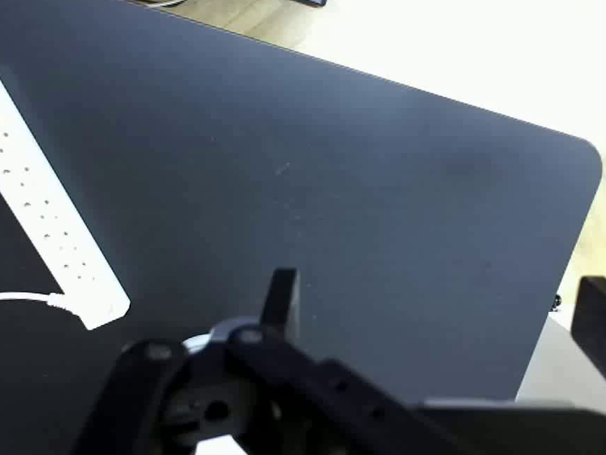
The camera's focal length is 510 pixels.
**Question:** Tell me the distance between the camera and the power strip at (36,196). Give it in cm. Format: JSON
**Answer:** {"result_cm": 63.2}

**Question:** how far away is pixel (252,186) from the power strip at (36,196)
Give it in cm. Format: JSON
**Answer:** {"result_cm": 25.2}

**Question:** Pick the nearer of pixel (252,186) and pixel (483,354). Format: JSON
**Answer:** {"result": "pixel (252,186)"}

**Question:** Estimate depth: pixel (499,228). Give it in cm. Format: JSON
**Answer:** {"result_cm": 72.5}

**Question:** Does the camera see pixel (314,136) at a greater distance than pixel (474,343)? Format: JSON
**Answer:** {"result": false}

**Question:** Find the distance between pixel (161,240) and the camera. Give it in cm. Format: JSON
**Answer:** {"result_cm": 67.1}

**Question:** What's the length of the vector from pixel (161,240) to pixel (483,354)? Give it in cm. Format: JSON
**Answer:** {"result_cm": 50.9}

